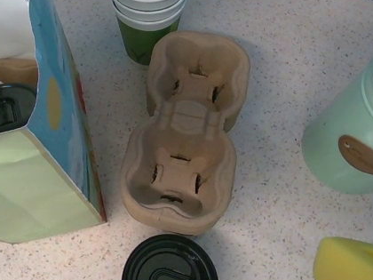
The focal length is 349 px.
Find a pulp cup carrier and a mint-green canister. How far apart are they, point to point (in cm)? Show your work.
Pulp cup carrier: at (186, 132), depth: about 34.6 cm
Mint-green canister: at (357, 132), depth: about 32.0 cm
Difference across the image: about 15.5 cm
Depth difference = 34.6 - 32.0 = 2.6 cm
Straight-line distance = sqrt(difference across the image^2 + depth difference^2) = sqrt(15.5^2 + 2.6^2) = 15.7 cm
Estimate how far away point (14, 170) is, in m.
0.200
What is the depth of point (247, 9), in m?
0.522
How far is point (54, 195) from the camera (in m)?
0.260
